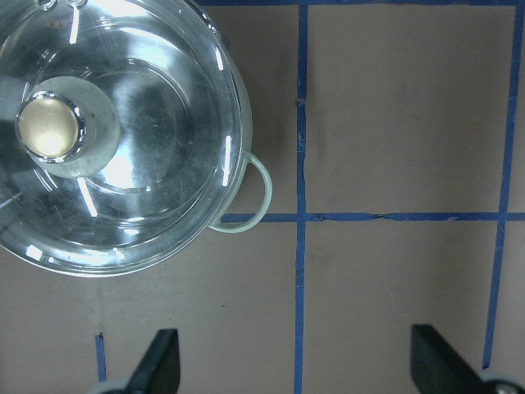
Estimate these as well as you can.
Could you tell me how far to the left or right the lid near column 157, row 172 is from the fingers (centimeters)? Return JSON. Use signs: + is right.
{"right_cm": -12.1}
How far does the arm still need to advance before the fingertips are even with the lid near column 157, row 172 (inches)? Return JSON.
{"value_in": 9.0}
